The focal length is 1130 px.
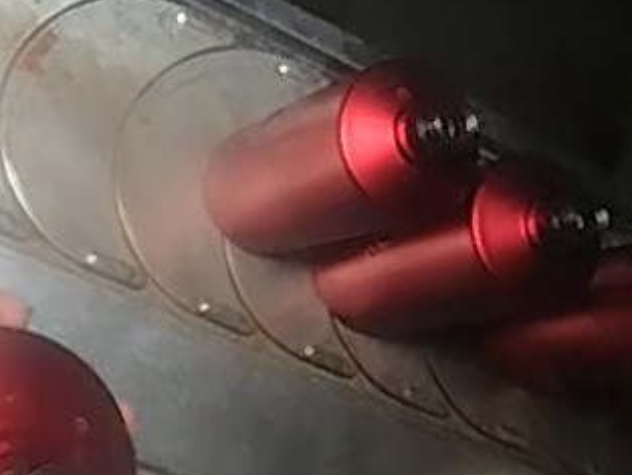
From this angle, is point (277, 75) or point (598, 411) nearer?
point (277, 75)

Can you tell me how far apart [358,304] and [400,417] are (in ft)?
0.26

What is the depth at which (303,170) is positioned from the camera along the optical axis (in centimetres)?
62.6

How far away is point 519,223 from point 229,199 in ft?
0.59

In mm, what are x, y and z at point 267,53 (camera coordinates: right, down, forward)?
(-32, -120, 738)

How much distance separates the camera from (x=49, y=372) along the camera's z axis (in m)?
0.28

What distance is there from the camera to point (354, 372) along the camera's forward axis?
0.73 metres

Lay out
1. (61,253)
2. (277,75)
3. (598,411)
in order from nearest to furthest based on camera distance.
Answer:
(61,253) → (277,75) → (598,411)

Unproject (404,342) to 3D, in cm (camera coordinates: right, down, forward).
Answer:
(5.7, 6.7, 74.1)

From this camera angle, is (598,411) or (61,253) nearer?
(61,253)

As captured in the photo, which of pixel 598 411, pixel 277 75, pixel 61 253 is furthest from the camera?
pixel 598 411

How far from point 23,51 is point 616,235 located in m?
0.50

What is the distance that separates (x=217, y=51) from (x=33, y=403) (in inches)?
18.90

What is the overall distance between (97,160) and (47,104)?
0.05 metres

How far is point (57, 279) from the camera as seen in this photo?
2.134 ft

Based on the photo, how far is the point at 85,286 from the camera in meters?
0.66

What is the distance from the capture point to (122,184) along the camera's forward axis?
68.6cm

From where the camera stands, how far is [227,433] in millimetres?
674

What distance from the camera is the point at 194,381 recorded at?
0.67m

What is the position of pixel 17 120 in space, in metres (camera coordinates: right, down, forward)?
(-0.177, -0.069, 0.658)

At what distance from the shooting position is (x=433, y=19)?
64.79 inches

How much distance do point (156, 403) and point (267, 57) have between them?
23.7cm

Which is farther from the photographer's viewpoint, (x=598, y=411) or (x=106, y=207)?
(x=598, y=411)
